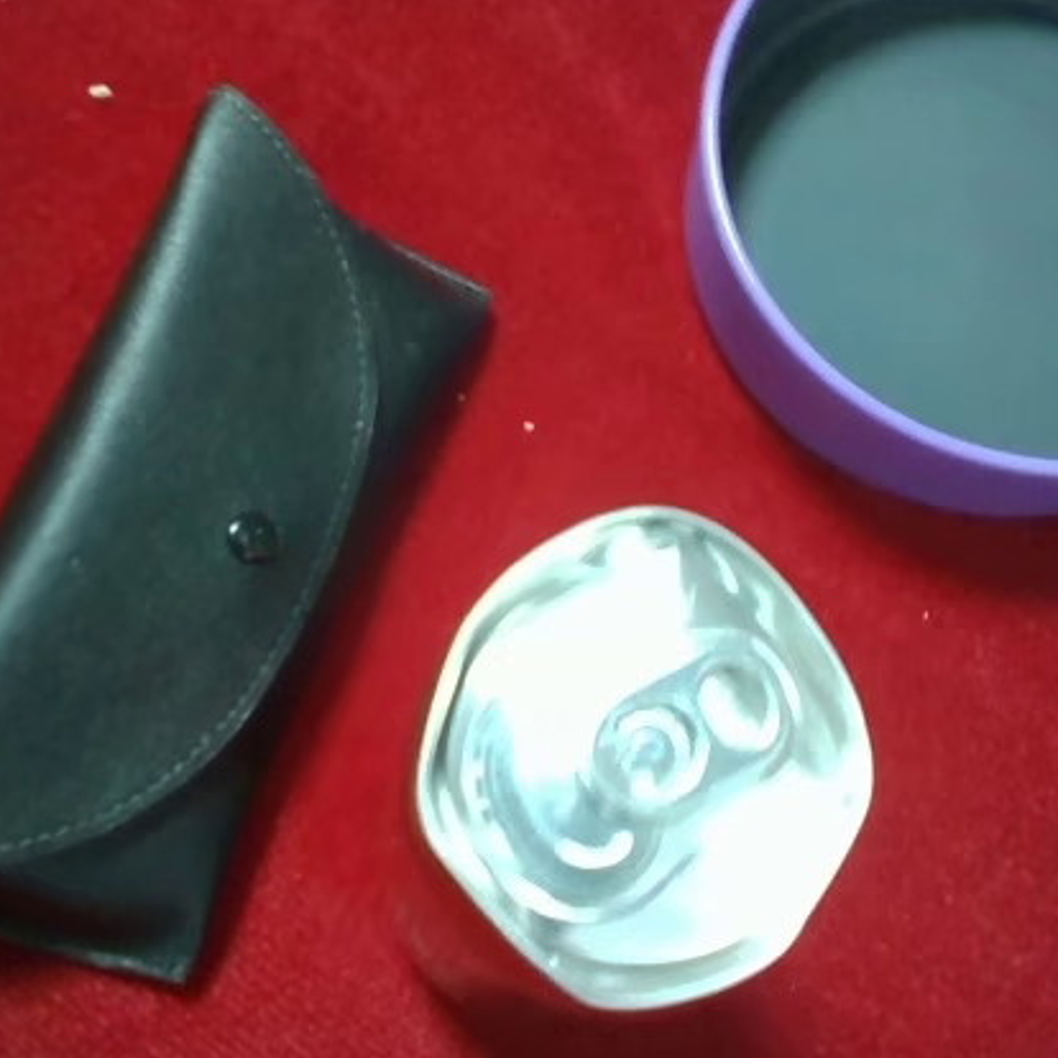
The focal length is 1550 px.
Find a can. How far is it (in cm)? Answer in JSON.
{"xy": [640, 803], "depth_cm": 17.6}
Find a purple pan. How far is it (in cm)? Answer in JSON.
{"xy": [992, 198], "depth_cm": 37.1}
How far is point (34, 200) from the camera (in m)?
0.353
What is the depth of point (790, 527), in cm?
34.5
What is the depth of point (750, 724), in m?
0.179
